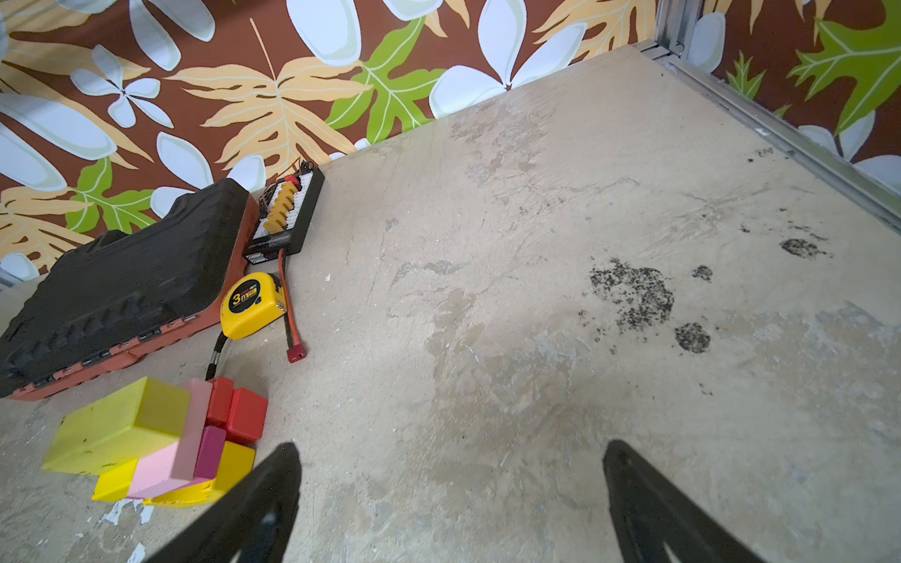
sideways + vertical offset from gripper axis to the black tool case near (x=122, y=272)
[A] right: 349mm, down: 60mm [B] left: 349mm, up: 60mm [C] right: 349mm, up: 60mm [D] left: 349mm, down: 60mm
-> D
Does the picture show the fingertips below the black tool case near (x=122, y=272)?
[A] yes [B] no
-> A
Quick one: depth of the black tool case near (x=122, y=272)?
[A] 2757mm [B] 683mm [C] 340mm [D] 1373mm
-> C
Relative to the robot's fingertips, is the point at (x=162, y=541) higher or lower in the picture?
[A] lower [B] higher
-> A
